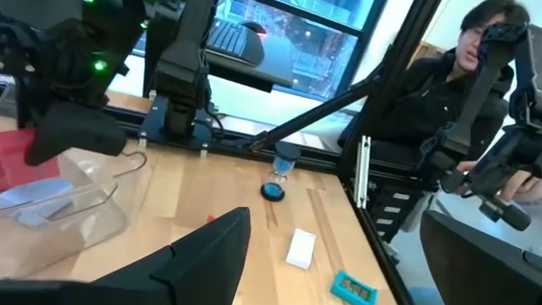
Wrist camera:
Does the red charger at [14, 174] appear somewhere other than right of the photo's centre?
yes
Suppose a robot drags the light-blue block at [38, 190] a little to the right. Relative to the image, is that away from the centre or toward the centre?
toward the centre
